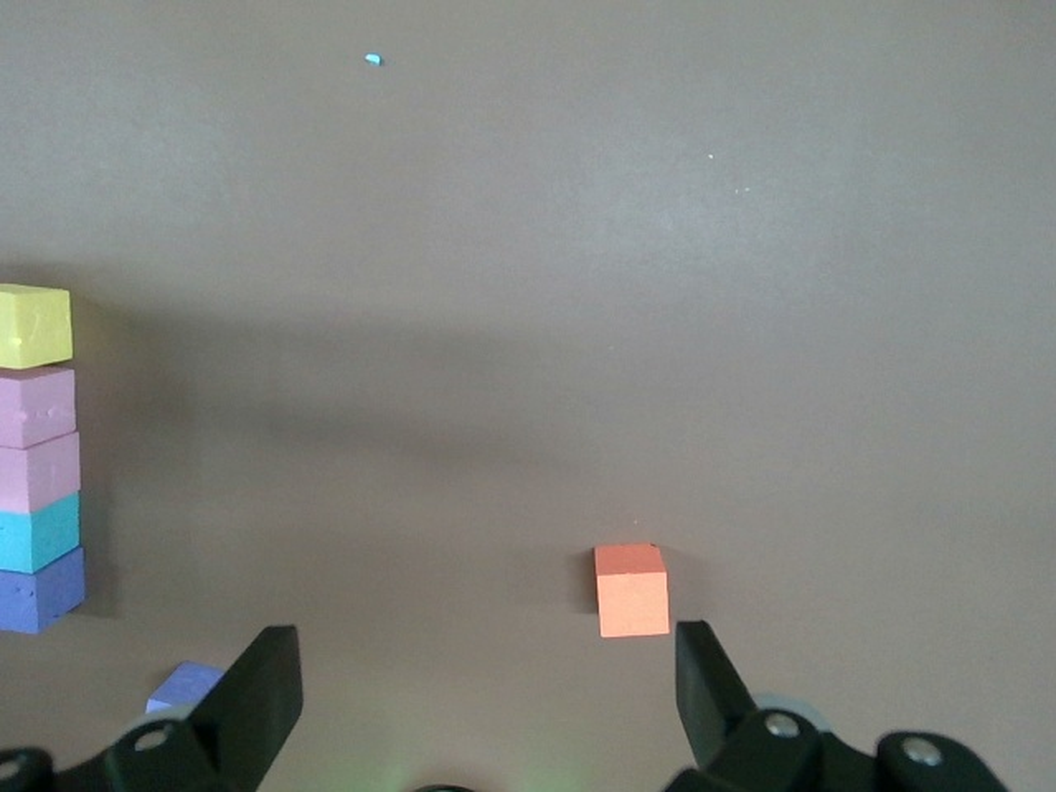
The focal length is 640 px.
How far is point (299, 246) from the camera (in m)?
0.556
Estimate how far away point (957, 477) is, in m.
0.572
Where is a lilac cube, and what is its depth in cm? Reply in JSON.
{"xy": [35, 601], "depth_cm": 58.0}
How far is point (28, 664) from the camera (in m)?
0.662
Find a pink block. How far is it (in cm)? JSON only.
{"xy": [38, 474], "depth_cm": 56.3}
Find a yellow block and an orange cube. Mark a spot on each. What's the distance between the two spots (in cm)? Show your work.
Yellow block: at (35, 314), depth ≈ 53.9 cm
Orange cube: at (632, 573), depth ≈ 55.1 cm
Offset in the image plane ≈ 55.7 cm
Depth offset = 55.1 - 53.9 = 1.2 cm
Total distance = sqrt(offset in the image plane^2 + depth offset^2) = sqrt(55.7^2 + 1.2^2) = 55.7 cm
